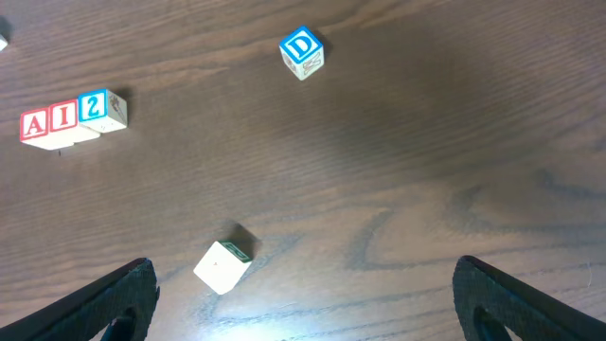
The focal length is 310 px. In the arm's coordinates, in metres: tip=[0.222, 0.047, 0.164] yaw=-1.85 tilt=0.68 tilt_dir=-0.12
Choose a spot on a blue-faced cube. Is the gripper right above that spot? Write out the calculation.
Blue-faced cube: pixel (101, 105)
Spot straight below the gripper: (326, 258)
Gap right in the image ≈ -0.206 m
Gap up in the image ≈ 0.135 m
Image right, in the arm's axes = (cos(yaw), sin(yaw)) = (cos(-1.85), sin(-1.85)) = (-0.276, -0.961)
Image up, in the arm's axes = (-sin(yaw), cos(yaw)) = (0.961, -0.276)
Move = gap right · image right + gap up · image up = -0.206 · (-0.276, -0.961) + 0.135 · (0.961, -0.276) = (0.187, 0.161) m
Goal = tip + move = (0.222, 0.047) + (0.187, 0.161) = (0.409, 0.208) m
Distance to move = √(0.187² + 0.161²) = 0.247 m
Lined up (within 0.02 m)? 0.247 ≥ 0.02, so no
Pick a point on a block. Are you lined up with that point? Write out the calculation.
Block: pixel (301, 47)
Spot straight below the gripper: (326, 258)
Gap right in the image ≈ -0.018 m
Gap up in the image ≈ 0.182 m
Image right, in the arm's axes = (cos(yaw), sin(yaw)) = (cos(-1.85), sin(-1.85)) = (-0.276, -0.961)
Image up, in the arm's axes = (-sin(yaw), cos(yaw)) = (0.961, -0.276)
Move = gap right · image right + gap up · image up = -0.018 · (-0.276, -0.961) + 0.182 · (0.961, -0.276) = (0.180, -0.033) m
Goal = tip + move = (0.222, 0.047) + (0.180, -0.033) = (0.402, 0.014) m
Distance to move = √(0.180² + (-0.033)²) = 0.183 m
Lined up (within 0.02 m)? 0.183 ≥ 0.02, so no
